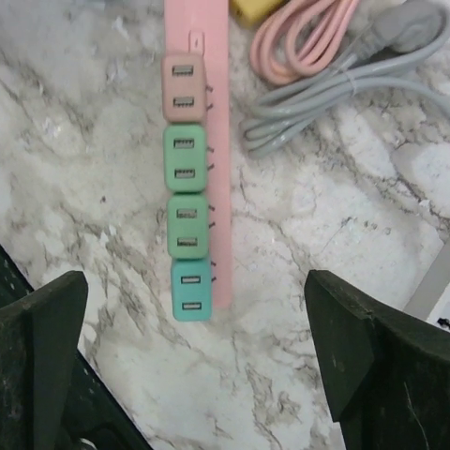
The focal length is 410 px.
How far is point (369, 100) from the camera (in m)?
0.314
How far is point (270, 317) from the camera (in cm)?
34.3
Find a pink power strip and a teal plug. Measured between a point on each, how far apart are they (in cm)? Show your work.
Pink power strip: pixel (208, 42), depth ≈ 27.8 cm
Teal plug: pixel (191, 290), depth ≈ 26.1 cm
Difference across the image ≈ 16.7 cm
Depth difference = 27.8 − 26.1 = 1.7 cm
Straight-line distance = √(difference across the image² + depth difference²) = √(16.7² + 1.7²) = 16.8 cm
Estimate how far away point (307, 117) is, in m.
0.274
